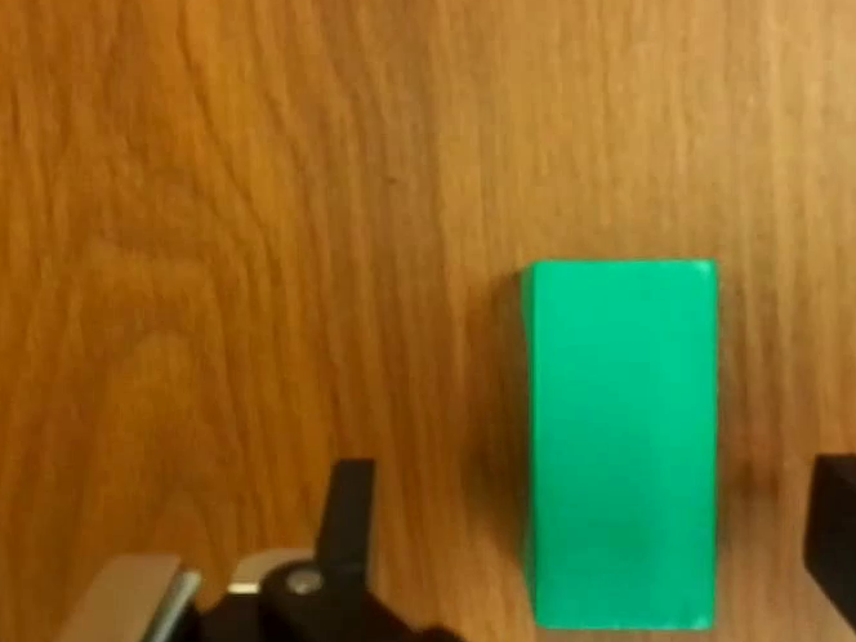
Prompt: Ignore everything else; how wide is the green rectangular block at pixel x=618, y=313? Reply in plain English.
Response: A grasp on the green rectangular block at pixel x=618, y=313 requires a jaw opening of about 1.2 inches.

